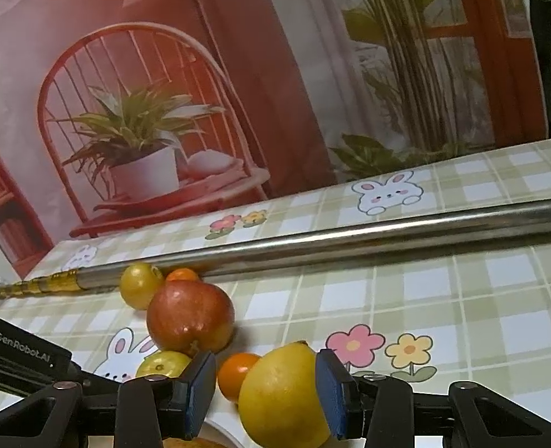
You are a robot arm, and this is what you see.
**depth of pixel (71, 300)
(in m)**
The camera is 0.489 m from pixel (71, 300).

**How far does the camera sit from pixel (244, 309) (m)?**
I'd say 0.352 m.

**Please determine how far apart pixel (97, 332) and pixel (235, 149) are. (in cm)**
roughly 41.5 cm

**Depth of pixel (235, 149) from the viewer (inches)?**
Roughly 28.3 in from the viewpoint.

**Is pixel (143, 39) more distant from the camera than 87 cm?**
No

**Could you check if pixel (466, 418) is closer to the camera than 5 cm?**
No

